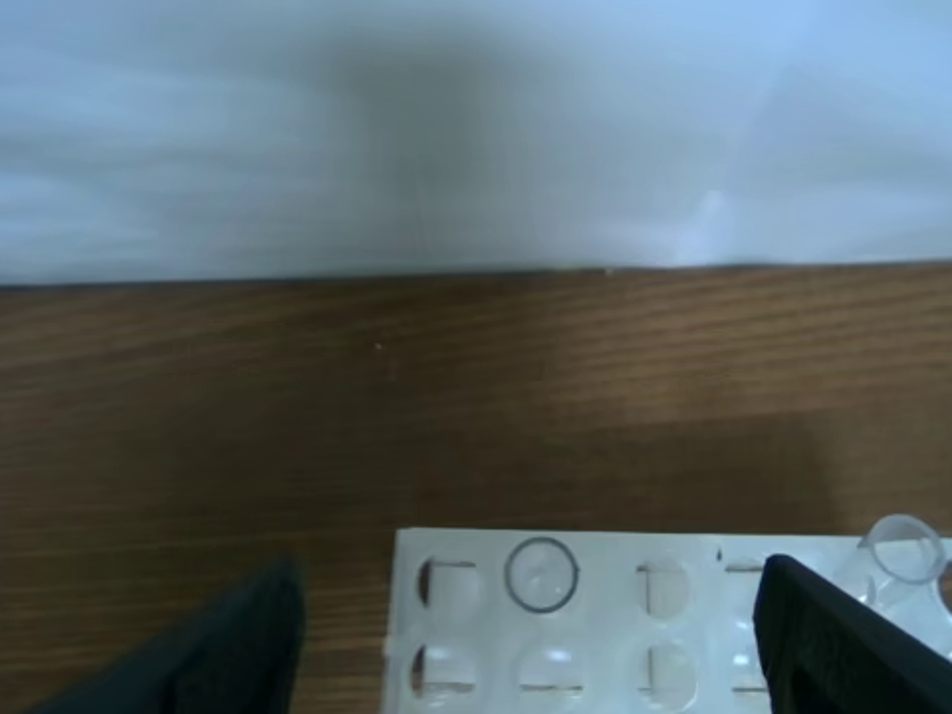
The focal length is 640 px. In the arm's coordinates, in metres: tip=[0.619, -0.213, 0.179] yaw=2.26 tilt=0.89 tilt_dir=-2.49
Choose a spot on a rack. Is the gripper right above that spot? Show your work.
Rack: pixel (701, 625)
Spot straight below the gripper: (517, 620)
Offset right in the image: about 0.052 m
Offset up in the image: about 0.000 m
Image right, in the arm's axes = (cos(yaw), sin(yaw)) = (cos(2.26), sin(2.26)) = (-0.636, 0.772)
Image up, in the arm's axes = (-sin(yaw), cos(yaw)) = (-0.772, -0.636)
Move = offset right * image right + offset up * image up = 0.052 * (-0.636, 0.772) + 0.000 * (-0.772, -0.636) = (-0.033, 0.040) m
New position = tip + move = (0.619, -0.213) + (-0.033, 0.040) = (0.586, -0.173) m
Length of the move = sqrt((-0.033)^2 + 0.040^2) = 0.052 m
Lined up (within 0.02 m)? 0.052 >= 0.02, so no
